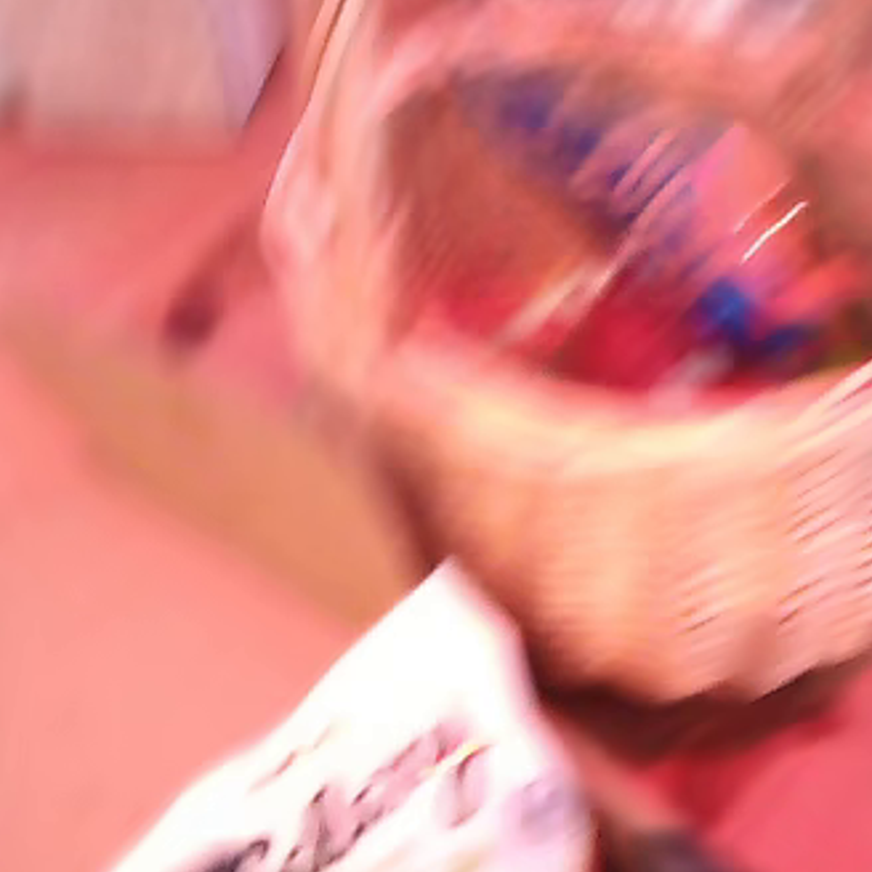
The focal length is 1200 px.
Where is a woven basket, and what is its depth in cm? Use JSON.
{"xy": [740, 548], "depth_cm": 29.4}
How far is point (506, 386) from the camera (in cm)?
28.9
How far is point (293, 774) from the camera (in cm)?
27.1
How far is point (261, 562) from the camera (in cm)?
34.0
